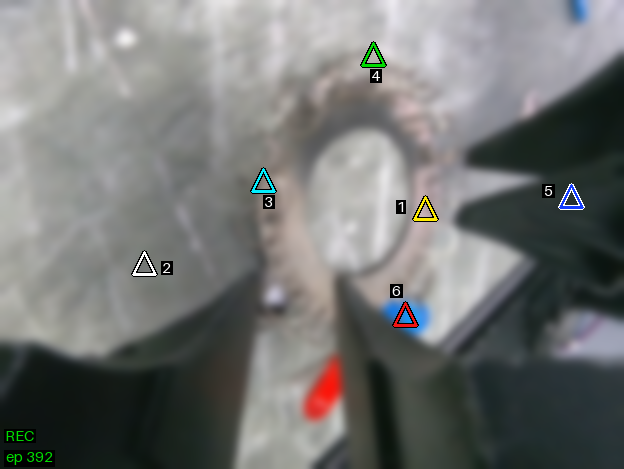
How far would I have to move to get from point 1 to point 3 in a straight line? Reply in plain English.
That's roughly 5 inches.

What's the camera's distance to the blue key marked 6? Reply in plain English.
Roughly 10 inches.

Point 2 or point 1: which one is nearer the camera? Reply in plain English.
Point 2, I think.

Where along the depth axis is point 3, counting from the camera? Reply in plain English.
Looks like 7 inches.

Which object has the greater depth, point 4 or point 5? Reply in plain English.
I'd go with point 4.

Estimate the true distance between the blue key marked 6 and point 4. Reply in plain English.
Roughly 6 inches in a straight line.

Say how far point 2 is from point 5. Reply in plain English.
Estimated: 7 inches.

